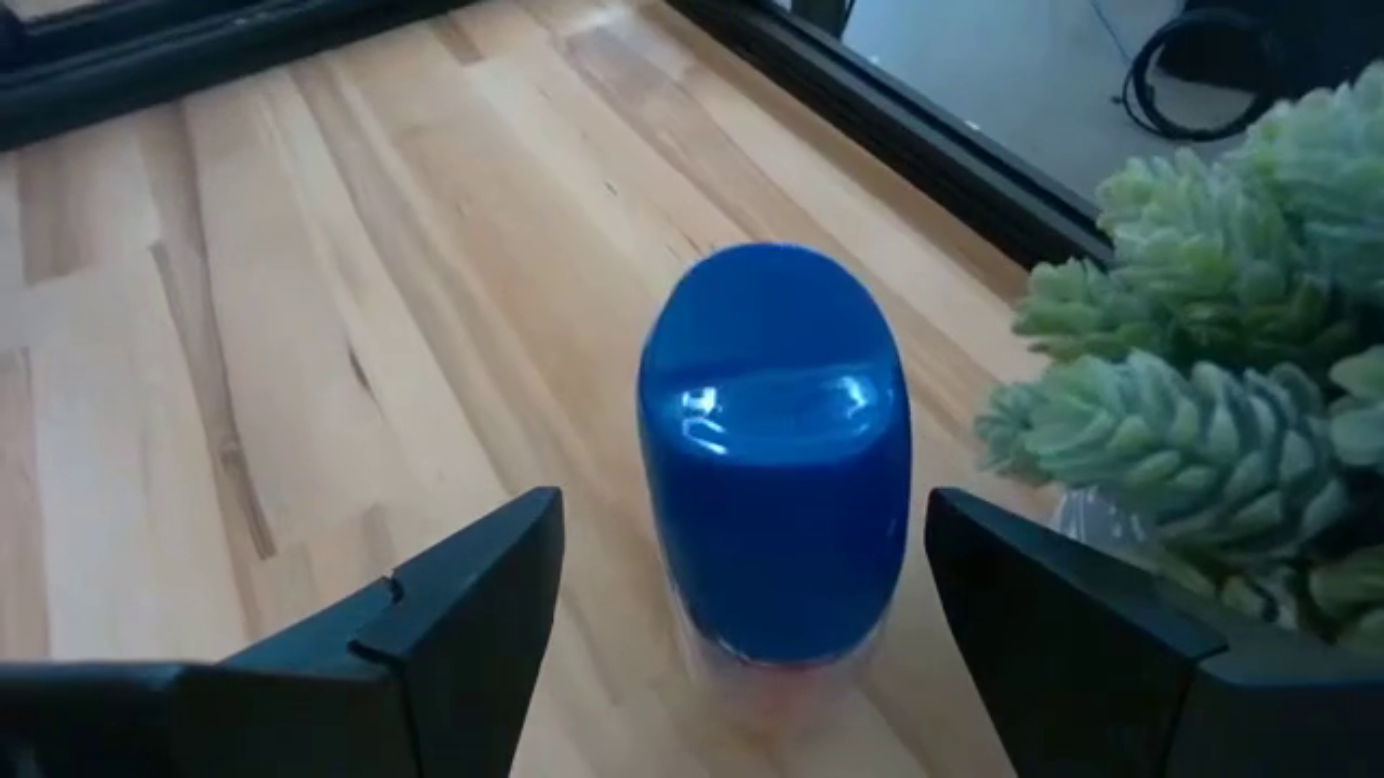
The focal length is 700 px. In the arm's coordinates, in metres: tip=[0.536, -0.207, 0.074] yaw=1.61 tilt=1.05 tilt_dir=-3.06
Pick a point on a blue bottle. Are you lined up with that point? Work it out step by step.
Blue bottle: pixel (770, 374)
Spot straight below the gripper: (754, 512)
Offset right in the picture ≈ 0.002 m
Offset up in the picture ≈ 0.008 m
Picture right, in the arm's axes = (cos(yaw), sin(yaw)) = (cos(1.61), sin(1.61)) = (-0.039, 0.999)
Picture up, in the arm's axes = (-sin(yaw), cos(yaw)) = (-0.999, -0.039)
Move = offset right × picture right + offset up × picture up = 0.002 × (-0.039, 0.999) + 0.008 × (-0.999, -0.039) = (-0.008, 0.002) m
New position = tip + move = (0.536, -0.207) + (-0.008, 0.002) = (0.528, -0.205) m
Length of the move = √((-0.008)² + 0.002²) = 0.008 m
Lined up (within 0.02 m)? 0.008 < 0.02, so yes
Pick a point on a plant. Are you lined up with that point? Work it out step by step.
Plant: pixel (1199, 411)
Spot straight below the gripper: (754, 512)
Offset right in the picture ≈ 0.053 m
Offset up in the picture ≈ -0.003 m
Picture right, in the arm's axes = (cos(yaw), sin(yaw)) = (cos(1.61), sin(1.61)) = (-0.039, 0.999)
Picture up, in the arm's axes = (-sin(yaw), cos(yaw)) = (-0.999, -0.039)
Move = offset right × picture right + offset up × picture up = 0.053 × (-0.039, 0.999) + (-0.003) × (-0.999, -0.039) = (0.001, 0.053) m
New position = tip + move = (0.536, -0.207) + (0.001, 0.053) = (0.537, -0.154) m
Length of the move = √(0.001² + 0.053²) = 0.053 m
Lined up (within 0.02 m)? 0.053 ≥ 0.02, so no
